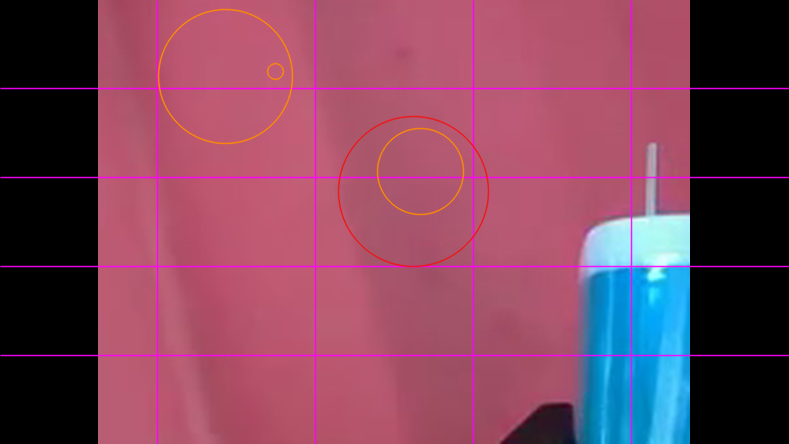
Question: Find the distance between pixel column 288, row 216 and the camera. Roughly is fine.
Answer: around 19cm

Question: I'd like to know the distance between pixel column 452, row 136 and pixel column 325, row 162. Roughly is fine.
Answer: around 3cm

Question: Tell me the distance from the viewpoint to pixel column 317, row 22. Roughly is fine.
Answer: around 20cm

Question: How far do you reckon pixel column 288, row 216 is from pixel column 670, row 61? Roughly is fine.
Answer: around 9cm

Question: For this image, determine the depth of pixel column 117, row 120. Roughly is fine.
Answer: around 20cm

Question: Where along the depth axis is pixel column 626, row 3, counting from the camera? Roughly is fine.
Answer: around 19cm

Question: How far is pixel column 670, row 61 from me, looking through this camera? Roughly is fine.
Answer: around 18cm

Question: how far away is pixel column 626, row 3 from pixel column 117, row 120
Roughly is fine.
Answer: around 11cm

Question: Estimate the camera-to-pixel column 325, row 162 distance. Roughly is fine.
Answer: around 19cm

